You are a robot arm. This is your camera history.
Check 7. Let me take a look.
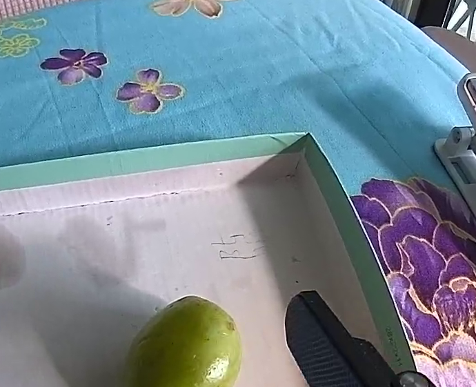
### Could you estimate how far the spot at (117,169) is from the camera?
7.6 in.

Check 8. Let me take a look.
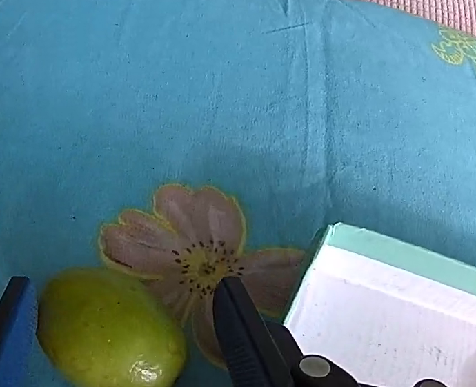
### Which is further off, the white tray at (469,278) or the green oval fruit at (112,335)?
The white tray.

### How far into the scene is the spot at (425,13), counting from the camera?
12.2 in.

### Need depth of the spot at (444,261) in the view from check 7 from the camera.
8.0 in.

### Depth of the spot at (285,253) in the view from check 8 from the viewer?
6.5 in.

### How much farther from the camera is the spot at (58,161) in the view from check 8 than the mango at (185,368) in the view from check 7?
1.5 in.

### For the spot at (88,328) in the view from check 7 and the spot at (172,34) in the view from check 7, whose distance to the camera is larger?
The spot at (172,34) in the view from check 7.

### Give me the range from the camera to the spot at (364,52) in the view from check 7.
12.6 in.

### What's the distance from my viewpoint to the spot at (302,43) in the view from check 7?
12.5 in.

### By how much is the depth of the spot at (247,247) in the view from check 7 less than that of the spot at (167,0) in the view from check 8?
1.4 in.

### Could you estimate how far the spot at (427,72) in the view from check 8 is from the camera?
9.4 in.

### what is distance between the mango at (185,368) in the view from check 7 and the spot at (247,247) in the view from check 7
3.1 in.

